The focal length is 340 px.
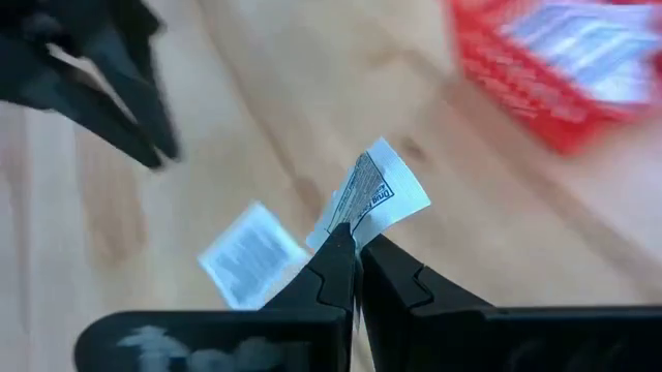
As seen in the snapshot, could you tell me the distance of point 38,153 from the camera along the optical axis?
280mm

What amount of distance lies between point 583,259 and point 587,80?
0.320 feet

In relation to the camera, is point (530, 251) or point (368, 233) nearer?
point (368, 233)

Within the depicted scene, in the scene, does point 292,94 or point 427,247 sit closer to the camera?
point 427,247

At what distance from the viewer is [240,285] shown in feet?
0.616

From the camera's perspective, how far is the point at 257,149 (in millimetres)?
228

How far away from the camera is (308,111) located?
23.3 cm

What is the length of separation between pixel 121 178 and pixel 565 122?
0.277 m

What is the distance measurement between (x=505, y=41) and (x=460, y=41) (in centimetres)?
4.1

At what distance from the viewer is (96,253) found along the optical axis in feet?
0.724

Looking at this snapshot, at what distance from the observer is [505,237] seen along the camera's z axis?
16.7cm

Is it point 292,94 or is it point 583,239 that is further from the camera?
point 292,94

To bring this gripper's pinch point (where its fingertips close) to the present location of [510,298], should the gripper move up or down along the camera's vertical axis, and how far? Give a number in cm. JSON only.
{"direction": "down", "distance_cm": 3.4}

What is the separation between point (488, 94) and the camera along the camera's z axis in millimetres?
202

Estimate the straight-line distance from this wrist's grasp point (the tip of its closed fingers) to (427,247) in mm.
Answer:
78

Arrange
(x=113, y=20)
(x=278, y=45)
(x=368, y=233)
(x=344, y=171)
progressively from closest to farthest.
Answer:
1. (x=368, y=233)
2. (x=113, y=20)
3. (x=344, y=171)
4. (x=278, y=45)

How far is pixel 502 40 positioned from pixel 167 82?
0.253m

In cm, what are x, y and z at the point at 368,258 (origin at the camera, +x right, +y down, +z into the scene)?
(1.1, 1.9, 8.9)

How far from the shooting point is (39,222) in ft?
0.803

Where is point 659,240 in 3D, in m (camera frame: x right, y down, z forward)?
(0.150, 0.025, 0.151)

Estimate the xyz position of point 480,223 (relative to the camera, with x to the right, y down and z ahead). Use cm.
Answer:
(7.8, 2.0, 17.3)

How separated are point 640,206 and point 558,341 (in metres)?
0.175

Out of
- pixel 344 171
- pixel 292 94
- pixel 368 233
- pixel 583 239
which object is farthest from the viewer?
pixel 292 94

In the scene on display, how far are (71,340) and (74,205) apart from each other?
97 millimetres

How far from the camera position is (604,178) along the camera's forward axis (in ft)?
0.553

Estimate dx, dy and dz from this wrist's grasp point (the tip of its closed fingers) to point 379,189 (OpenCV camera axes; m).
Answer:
(0.005, -0.017, -0.003)

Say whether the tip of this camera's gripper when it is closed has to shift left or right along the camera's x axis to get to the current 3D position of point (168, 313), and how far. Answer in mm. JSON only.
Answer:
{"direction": "left", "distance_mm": 28}
